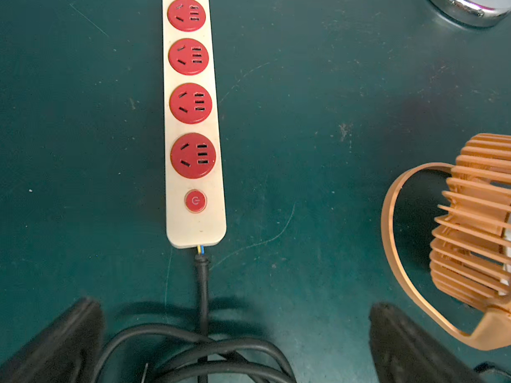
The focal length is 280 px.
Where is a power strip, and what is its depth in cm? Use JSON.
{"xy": [192, 110], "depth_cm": 23.4}
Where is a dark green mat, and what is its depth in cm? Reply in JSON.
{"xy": [12, 132], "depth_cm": 23.7}
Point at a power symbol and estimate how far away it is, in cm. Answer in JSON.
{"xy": [196, 202], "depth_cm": 21.5}
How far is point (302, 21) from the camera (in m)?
0.324
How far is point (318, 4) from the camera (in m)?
0.334
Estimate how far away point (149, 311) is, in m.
0.214
